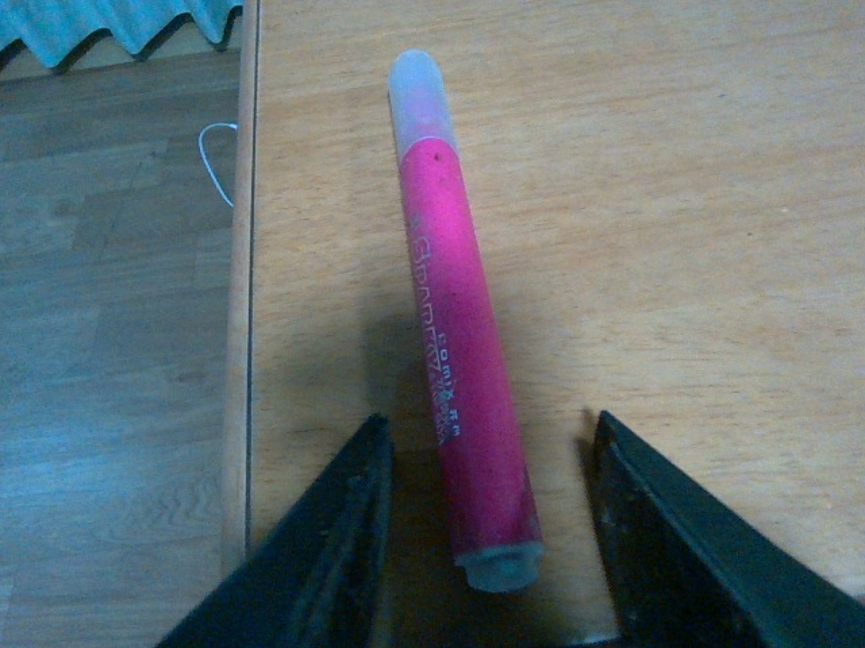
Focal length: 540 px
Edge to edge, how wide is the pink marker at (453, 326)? The pink marker at (453, 326): about 1.5cm.
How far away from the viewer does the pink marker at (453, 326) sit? Approximately 10.7cm.
